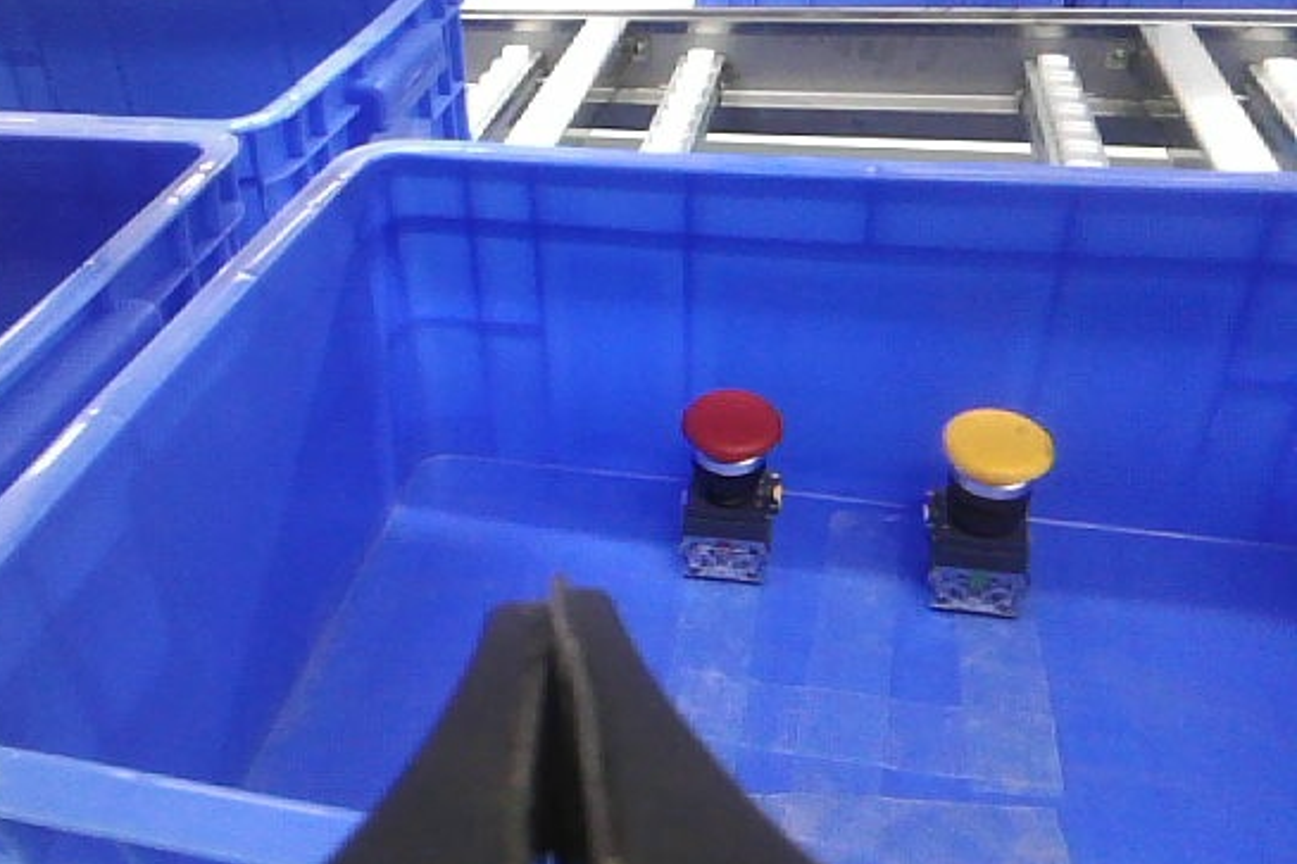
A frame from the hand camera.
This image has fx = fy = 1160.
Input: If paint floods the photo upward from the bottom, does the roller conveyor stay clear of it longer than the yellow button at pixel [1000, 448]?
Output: Yes
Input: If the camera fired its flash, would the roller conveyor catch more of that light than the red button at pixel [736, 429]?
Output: No
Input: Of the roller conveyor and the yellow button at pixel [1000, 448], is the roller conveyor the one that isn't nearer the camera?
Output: Yes
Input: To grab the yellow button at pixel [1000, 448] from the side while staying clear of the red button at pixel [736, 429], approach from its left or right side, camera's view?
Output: Right
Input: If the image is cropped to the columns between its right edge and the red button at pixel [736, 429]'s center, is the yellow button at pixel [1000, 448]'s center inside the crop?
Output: Yes
